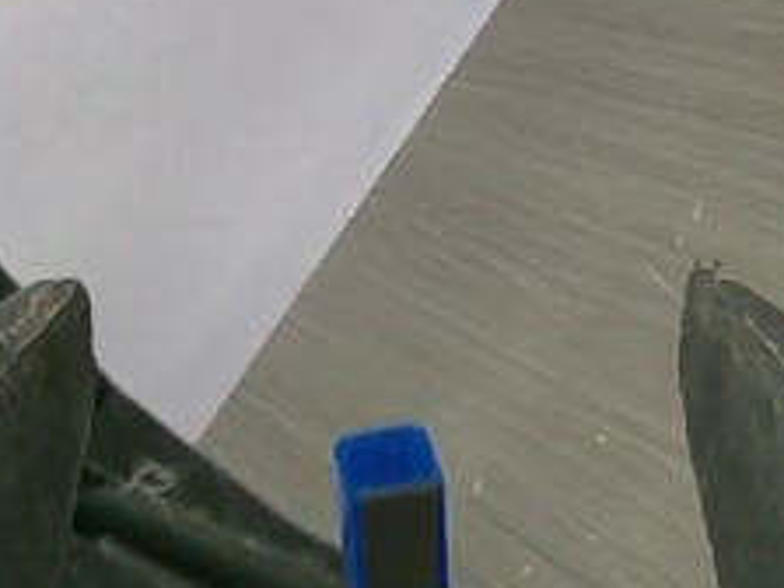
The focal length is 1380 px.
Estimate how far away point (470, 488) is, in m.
0.647
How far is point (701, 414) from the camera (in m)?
0.139
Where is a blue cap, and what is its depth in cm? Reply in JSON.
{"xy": [386, 467], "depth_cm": 18.0}
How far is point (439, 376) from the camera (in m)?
0.706
